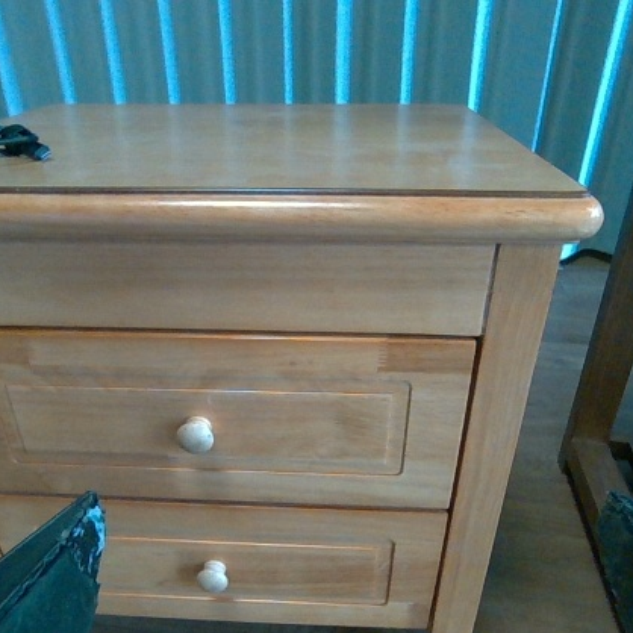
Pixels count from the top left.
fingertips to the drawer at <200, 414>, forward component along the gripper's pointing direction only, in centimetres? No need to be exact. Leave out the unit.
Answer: 27
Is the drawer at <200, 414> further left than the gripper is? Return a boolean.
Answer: true
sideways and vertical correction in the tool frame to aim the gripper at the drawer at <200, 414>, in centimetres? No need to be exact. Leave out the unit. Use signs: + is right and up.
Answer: (-7, -17)
